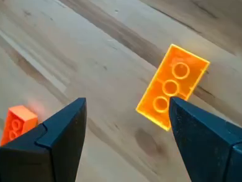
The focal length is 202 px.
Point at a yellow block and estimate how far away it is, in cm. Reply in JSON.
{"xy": [172, 86], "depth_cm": 16.2}
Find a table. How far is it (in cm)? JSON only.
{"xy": [95, 39], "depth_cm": 21.2}
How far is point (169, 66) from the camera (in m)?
0.16
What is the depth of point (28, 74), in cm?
25.7
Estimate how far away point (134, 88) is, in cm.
19.6
